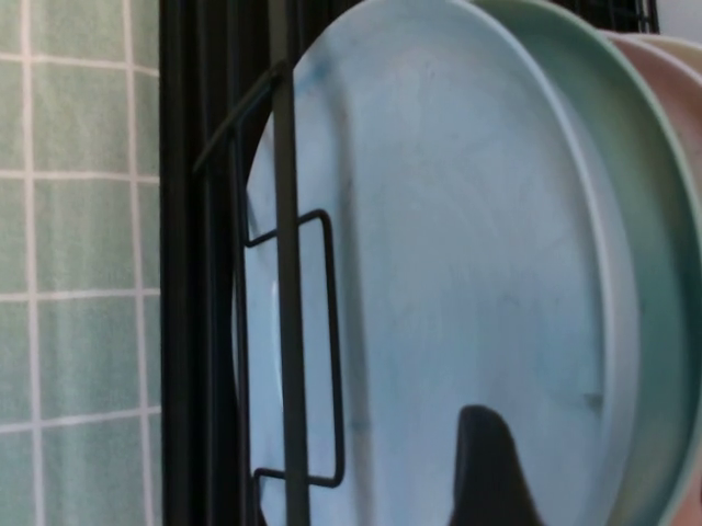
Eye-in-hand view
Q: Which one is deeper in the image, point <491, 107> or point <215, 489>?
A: point <215, 489>
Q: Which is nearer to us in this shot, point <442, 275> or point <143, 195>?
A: point <442, 275>
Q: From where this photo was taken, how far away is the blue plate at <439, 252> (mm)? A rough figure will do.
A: approximately 175 millimetres
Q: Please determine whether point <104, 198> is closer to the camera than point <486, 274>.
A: no
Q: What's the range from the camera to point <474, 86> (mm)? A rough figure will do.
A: approximately 159 millimetres
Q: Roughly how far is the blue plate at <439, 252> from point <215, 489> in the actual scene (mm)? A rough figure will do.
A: approximately 134 millimetres
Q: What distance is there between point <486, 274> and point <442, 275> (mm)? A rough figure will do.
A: approximately 16 millimetres
